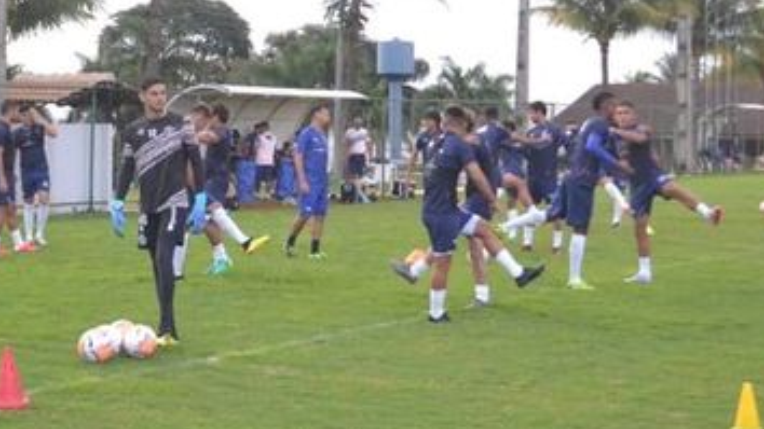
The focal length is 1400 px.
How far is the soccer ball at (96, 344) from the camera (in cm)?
967.2
